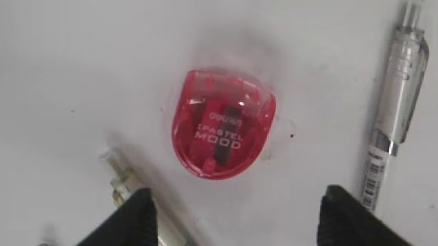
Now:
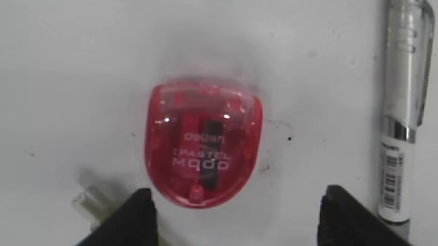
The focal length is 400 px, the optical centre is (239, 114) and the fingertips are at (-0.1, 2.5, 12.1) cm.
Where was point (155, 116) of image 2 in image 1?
[188, 94]
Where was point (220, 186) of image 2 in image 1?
[230, 163]
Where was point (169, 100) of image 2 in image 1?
[201, 83]
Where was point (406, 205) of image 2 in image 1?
[380, 208]
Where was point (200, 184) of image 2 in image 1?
[213, 158]
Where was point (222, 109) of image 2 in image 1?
[242, 99]
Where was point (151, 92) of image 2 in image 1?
[187, 74]
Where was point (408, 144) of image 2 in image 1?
[390, 156]
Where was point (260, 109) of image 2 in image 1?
[274, 103]
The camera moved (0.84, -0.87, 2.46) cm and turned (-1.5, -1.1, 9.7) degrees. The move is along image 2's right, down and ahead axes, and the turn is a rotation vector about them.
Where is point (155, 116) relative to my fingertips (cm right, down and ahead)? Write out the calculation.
In image 1: (188, 94)
Lens distortion: small
With the camera's turn undone = (188, 94) rotated by (1.5, 1.1, -9.7) degrees = (192, 92)
Disparity in x = 192 − 155 = 37 px
Pixels from centre = 192 − 239 = -47 px
Depth = (focal length × move right − pixels from centre × move ahead) ÷ disparity = (400 × 0.84 − (-47) × 2.46) ÷ 37 = (336 − (-115.62)) ÷ 37 = 451.62 ÷ 37 = 12.2 cm
Right of the camera = (x − centre x) × depth ÷ focal length = (155 − 239) × 12.2 ÷ 400 = -2.6 cm
Down from the camera = (y − centre y) × depth ÷ focal length = (116 − 114) × 12.2 ÷ 400 = 0.1 cm
From the fingertips = (right, down, depth) − fingertips = (-2.6, 0.1, 12.2) − (-0.1, 2.5, 12.1) = (-2.5, -2.4, 0.1) cm
Between the fingers? no
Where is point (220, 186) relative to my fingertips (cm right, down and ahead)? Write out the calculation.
In image 1: (230, 163)
Lens distortion: small
With the camera's turn undone = (230, 163) rotated by (1.5, 1.1, -9.7) degrees = (245, 153)
Disparity in y = 153 − 186 = -33 px
Pixels from centre = 153 − 114 = 39 px
Depth = (focal length × move down − pixels from centre × move ahead) ÷ disparity = (400 × (-0.87) − 39 × 2.46) ÷ (-33) = (-348 − 95.94) ÷ (-33) = -443.94 ÷ (-33) = 13.5 cm
Right of the camera = (x − centre x) × depth ÷ focal length = (220 − 239) × 13.5 ÷ 400 = -0.6 cm
Down from the camera = (y − centre y) × depth ÷ focal length = (186 − 114) × 13.5 ÷ 400 = 2.4 cm
From the fingertips = (right, down, depth) − fingertips = (-0.6, 2.4, 13.5) − (-0.1, 2.5, 12.1) = (-0.5, -0.1, 1.4) cm
Between the fingers? maybe
